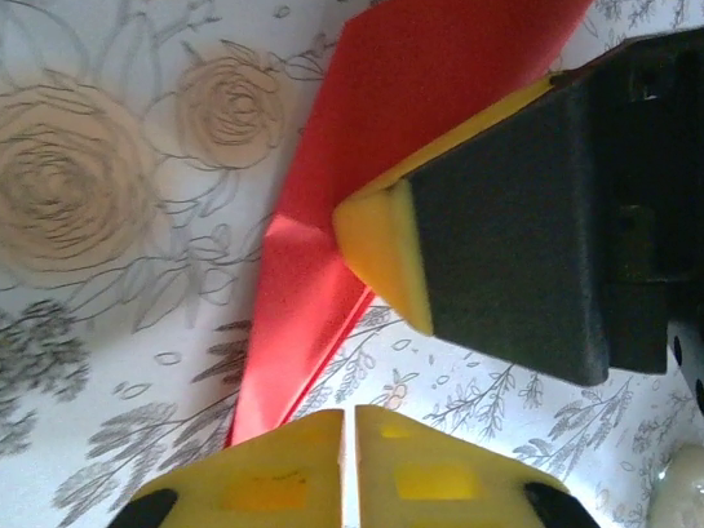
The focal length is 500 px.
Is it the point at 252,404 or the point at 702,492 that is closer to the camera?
the point at 252,404

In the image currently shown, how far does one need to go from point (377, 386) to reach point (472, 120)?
3.26 inches

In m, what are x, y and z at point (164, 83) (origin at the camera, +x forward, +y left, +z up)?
(0.110, 0.042, 0.040)

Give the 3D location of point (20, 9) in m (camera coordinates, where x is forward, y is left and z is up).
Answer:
(0.094, 0.064, 0.049)

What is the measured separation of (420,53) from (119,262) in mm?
98

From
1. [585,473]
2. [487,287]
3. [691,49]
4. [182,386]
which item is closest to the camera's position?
[691,49]

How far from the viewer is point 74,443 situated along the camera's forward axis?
0.112 m

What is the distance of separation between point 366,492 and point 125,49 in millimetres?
98

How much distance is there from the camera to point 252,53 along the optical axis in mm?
119

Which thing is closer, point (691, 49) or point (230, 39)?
point (691, 49)

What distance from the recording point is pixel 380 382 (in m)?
0.156

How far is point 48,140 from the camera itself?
100mm

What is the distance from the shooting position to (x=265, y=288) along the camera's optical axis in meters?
0.127

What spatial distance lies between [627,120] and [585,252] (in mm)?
25

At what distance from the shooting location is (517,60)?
15.4cm

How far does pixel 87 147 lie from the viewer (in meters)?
0.104

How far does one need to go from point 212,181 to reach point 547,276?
0.253 feet

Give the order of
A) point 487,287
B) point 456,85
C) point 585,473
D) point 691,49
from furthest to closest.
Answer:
point 585,473, point 456,85, point 487,287, point 691,49

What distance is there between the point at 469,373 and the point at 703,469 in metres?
0.175

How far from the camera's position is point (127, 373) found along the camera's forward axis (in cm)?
11.6

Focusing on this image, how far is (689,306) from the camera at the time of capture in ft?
0.316

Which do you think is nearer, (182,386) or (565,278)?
(565,278)

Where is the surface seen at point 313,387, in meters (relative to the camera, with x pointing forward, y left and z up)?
(0.143, 0.011, -0.035)
